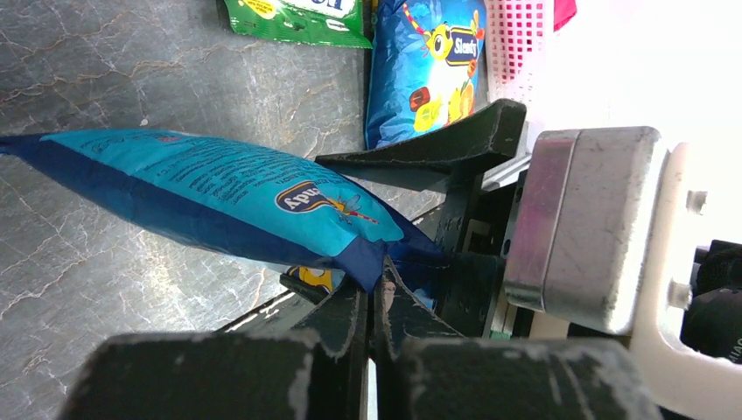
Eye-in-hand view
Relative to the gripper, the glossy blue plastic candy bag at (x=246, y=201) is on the left.
